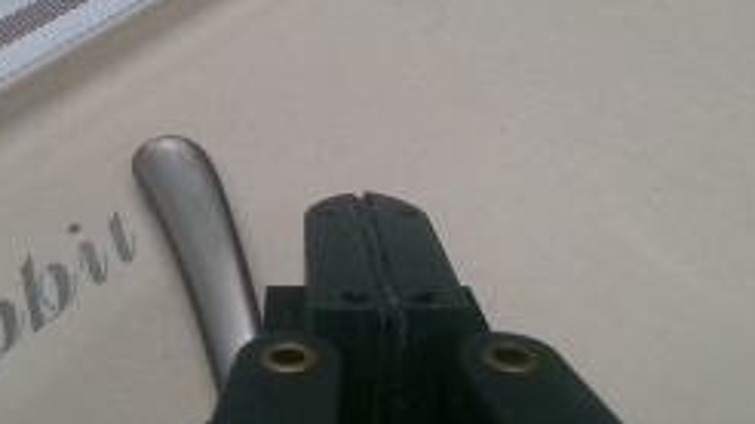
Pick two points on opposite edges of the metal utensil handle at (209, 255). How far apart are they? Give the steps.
True size ≈ 1.4 cm
Edges: (180, 267), (240, 244)
Size in pixels = √((240 - 180)² + (267 - 244)²) = 64 px
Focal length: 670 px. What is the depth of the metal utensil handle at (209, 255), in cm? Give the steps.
Distance = focal length × true size / size in pixels = 670 × 1.4 / 64 = 14.7 cm
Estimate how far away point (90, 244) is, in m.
0.15
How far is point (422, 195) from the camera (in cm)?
16.0
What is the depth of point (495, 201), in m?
0.16
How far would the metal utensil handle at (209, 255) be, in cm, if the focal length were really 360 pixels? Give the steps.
Distance = focal length × true size / size in pixels = 360 × 1.4 / 64 = 7.9 cm
